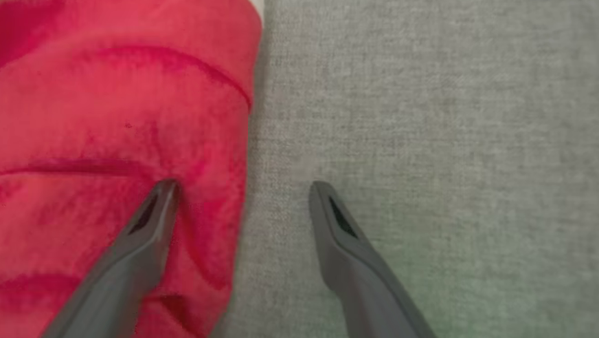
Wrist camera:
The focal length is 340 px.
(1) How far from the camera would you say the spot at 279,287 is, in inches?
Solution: 3.7 inches.
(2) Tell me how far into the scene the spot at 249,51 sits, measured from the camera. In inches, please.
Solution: 3.9 inches.
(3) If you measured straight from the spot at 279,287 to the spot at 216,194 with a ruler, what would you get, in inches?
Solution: 1.3 inches.
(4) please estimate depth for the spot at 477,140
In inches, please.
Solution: 3.8 inches.
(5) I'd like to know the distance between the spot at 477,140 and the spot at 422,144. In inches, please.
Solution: 0.5 inches.
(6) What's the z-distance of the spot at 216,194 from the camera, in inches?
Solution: 3.7 inches.
